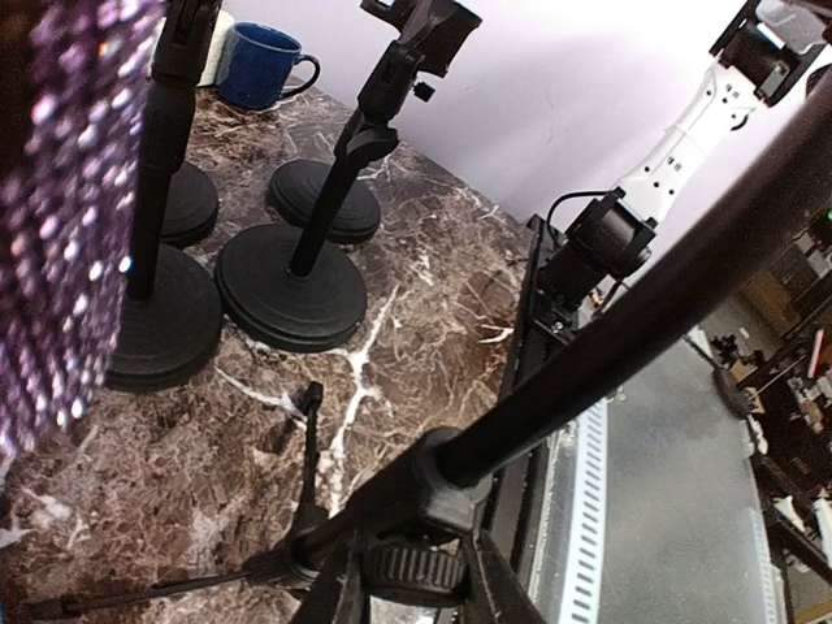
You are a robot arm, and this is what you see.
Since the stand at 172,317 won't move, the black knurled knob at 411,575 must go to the left in the image to meet it.
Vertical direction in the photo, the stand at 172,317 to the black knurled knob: down.
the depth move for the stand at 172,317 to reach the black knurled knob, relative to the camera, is closer
